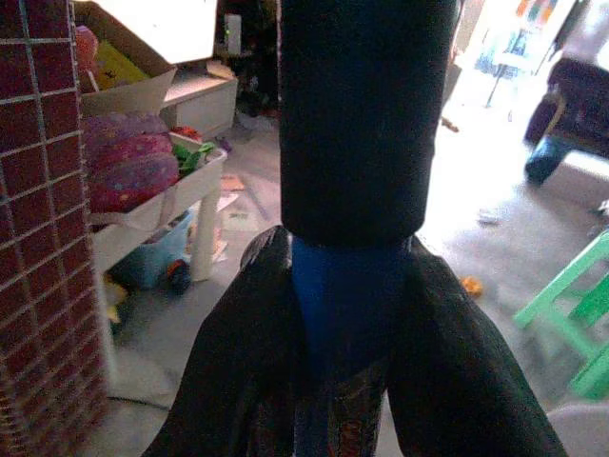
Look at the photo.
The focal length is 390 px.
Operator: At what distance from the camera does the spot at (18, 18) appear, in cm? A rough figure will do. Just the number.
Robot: 35
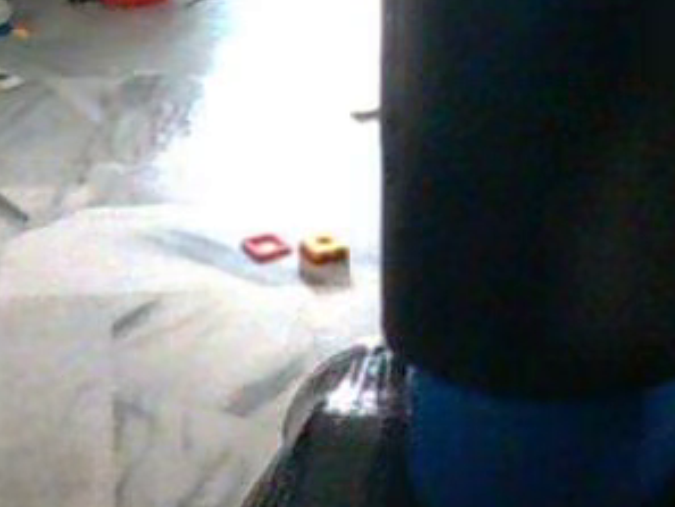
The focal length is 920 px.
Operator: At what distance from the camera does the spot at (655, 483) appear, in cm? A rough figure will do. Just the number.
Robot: 6
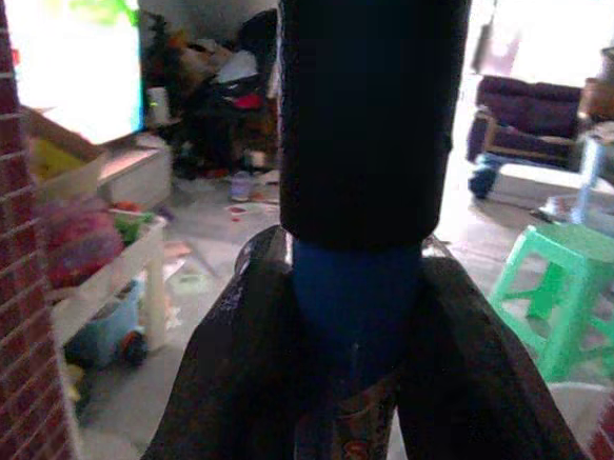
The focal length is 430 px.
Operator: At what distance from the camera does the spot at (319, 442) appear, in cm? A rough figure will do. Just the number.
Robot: 8
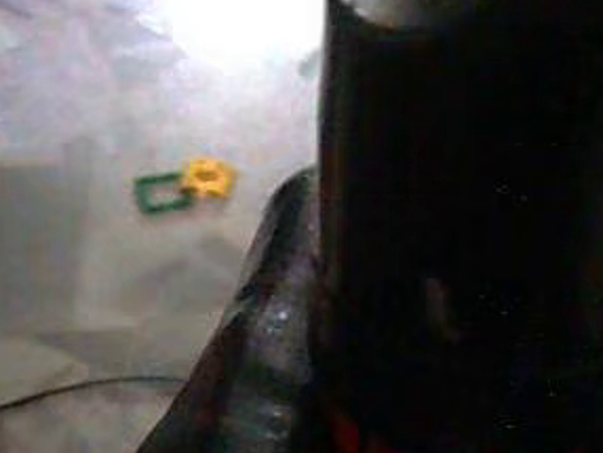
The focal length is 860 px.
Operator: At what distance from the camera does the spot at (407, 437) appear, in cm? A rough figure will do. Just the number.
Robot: 6
